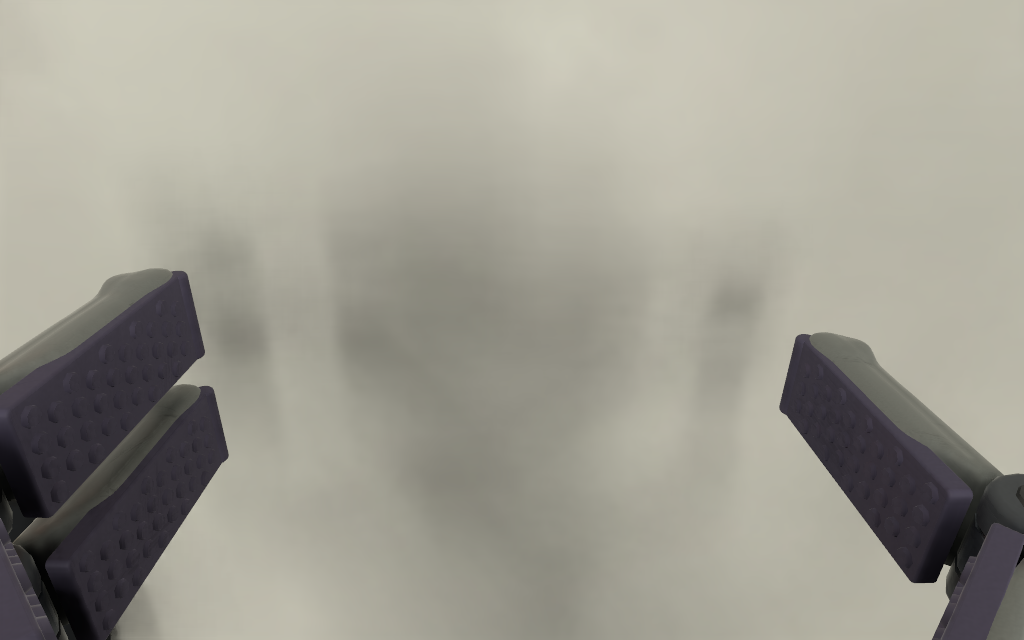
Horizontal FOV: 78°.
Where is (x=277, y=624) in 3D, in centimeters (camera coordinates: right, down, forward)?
(-8.4, 10.8, 22.4)

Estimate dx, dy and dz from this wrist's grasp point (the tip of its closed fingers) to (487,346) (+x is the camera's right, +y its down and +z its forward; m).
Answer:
(-0.005, -0.003, 0.044)

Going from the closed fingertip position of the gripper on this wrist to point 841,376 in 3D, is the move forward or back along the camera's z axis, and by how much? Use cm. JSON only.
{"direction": "back", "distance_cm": 1.8}

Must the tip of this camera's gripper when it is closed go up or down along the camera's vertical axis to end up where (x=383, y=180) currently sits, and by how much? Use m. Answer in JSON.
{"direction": "up", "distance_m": 0.045}

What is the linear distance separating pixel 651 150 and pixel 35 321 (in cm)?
16.9

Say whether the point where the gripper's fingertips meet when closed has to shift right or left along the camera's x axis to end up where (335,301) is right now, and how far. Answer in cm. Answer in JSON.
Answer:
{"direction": "left", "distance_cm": 4.5}

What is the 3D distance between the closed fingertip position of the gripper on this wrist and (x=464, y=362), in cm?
4.7

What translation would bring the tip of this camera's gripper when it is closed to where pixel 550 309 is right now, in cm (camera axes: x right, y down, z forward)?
(1.3, -1.3, 3.9)

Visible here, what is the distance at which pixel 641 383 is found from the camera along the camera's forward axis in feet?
0.597

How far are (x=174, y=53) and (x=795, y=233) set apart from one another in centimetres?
15.5

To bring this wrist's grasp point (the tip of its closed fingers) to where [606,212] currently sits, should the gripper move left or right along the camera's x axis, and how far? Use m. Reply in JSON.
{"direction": "right", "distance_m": 0.026}

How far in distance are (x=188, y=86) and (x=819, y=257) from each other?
0.528 feet

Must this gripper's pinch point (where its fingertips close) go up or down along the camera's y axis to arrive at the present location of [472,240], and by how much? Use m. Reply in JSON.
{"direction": "up", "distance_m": 0.031}

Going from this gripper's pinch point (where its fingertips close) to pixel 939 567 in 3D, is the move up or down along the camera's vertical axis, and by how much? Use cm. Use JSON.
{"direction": "down", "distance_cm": 2.6}

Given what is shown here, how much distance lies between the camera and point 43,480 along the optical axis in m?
0.085

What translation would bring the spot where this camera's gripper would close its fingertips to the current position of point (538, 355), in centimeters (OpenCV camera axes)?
(1.0, 0.0, 4.5)

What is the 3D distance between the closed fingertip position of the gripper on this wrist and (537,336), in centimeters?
4.4

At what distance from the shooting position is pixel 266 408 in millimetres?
184

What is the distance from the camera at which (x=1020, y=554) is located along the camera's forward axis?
0.266 feet

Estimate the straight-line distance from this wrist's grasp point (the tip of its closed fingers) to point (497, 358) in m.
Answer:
0.045
